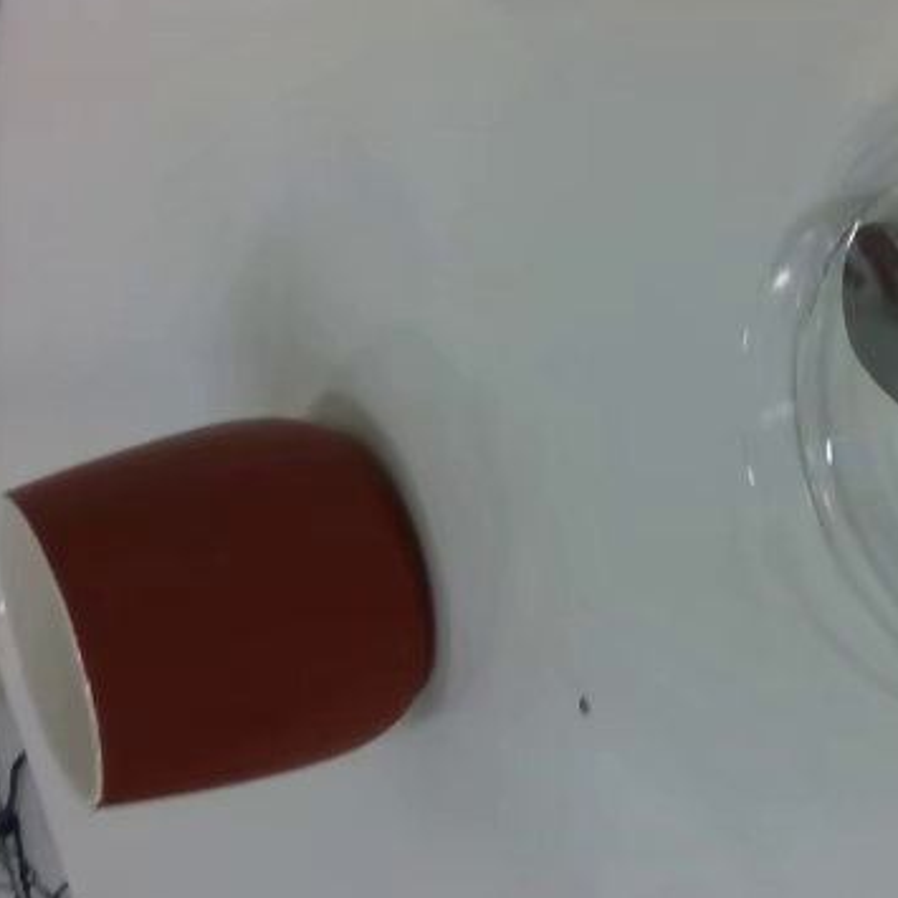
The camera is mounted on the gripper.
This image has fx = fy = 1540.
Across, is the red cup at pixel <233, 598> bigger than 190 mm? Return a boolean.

False

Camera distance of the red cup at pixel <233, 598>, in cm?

It's roughly 35.4 cm from the lens.

